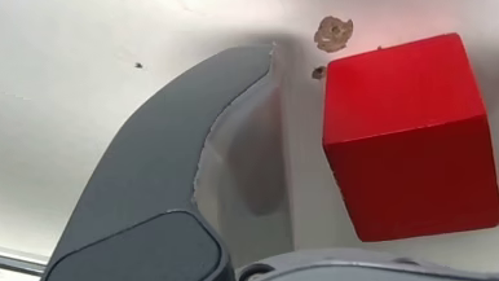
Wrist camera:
Input: What's the red cube at pixel (406, 140)'s width?
a) 2 cm
b) 1 cm
c) 8 cm
d) 4 cm
Output: d)
Input: What is the depth value of the red cube at pixel (406, 140)?
a) 8 cm
b) 12 cm
c) 20 cm
Output: b)
